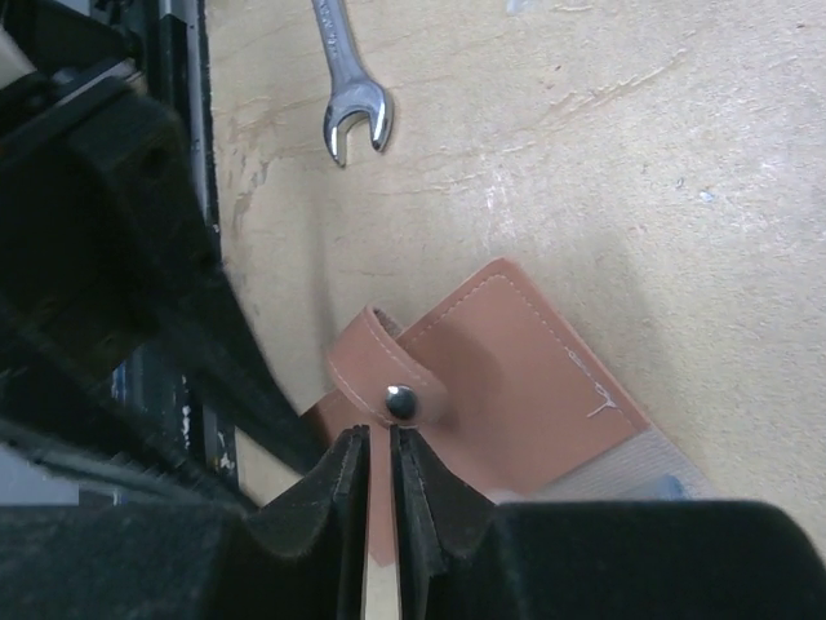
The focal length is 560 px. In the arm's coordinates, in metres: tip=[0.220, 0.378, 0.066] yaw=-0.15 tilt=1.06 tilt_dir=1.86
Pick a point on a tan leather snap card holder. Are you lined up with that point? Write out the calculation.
Tan leather snap card holder: pixel (515, 368)
Spot straight below the gripper: (385, 416)
Offset right in the picture: about 0.026 m
Offset up in the picture: about 0.013 m
Picture right, in the arm's axes = (cos(yaw), sin(yaw)) = (cos(-0.15), sin(-0.15)) = (0.989, -0.149)
Picture up, in the arm's axes = (-sin(yaw), cos(yaw)) = (0.149, 0.989)
Move = offset right * picture right + offset up * picture up = 0.026 * (0.989, -0.149) + 0.013 * (0.149, 0.989) = (0.028, 0.009) m
Target = tip + move = (0.220, 0.378) + (0.028, 0.009) = (0.248, 0.387) m
Distance to move = sqrt(0.028^2 + 0.009^2) = 0.029 m
Lined up (within 0.02 m)? 0.029 >= 0.02, so no
